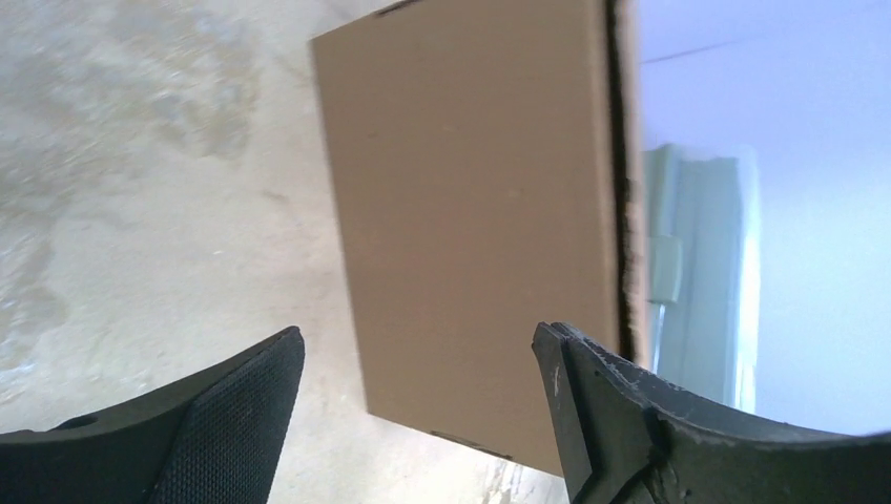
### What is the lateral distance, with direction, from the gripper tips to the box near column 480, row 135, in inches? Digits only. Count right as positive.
+0.9

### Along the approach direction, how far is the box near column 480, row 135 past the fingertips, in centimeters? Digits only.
11.5

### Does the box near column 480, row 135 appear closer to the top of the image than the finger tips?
yes

